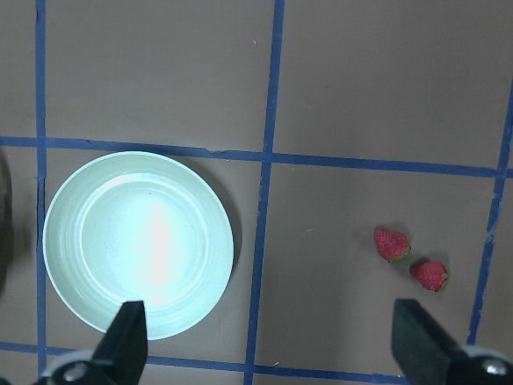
Is the plate near [137, 228] within a radius of 20 centimeters around the gripper fingertips?
=> no
does the strawberry near [393, 245] fall within 12 centimeters of gripper tips
=> no
